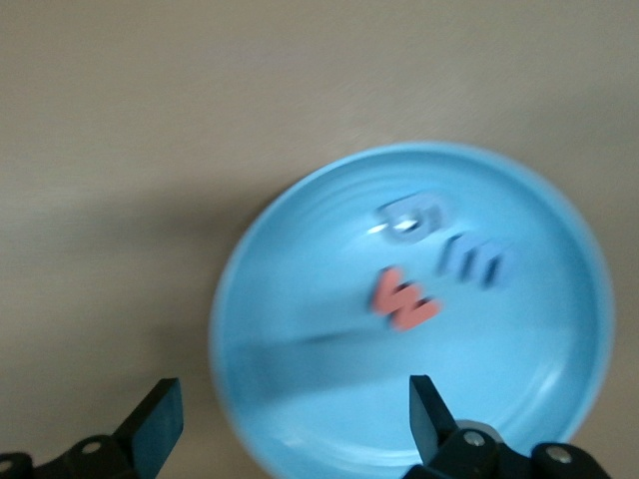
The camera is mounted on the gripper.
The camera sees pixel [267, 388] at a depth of 209 millimeters.
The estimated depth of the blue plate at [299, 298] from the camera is 207 millimeters.
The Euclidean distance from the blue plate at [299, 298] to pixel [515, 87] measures 158 millimeters.
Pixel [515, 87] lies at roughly 199 millimeters from the camera.
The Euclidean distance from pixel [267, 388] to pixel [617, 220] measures 213 millimeters.
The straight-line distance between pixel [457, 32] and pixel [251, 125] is 115 millimeters.
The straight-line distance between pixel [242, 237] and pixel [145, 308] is 67 millimeters.
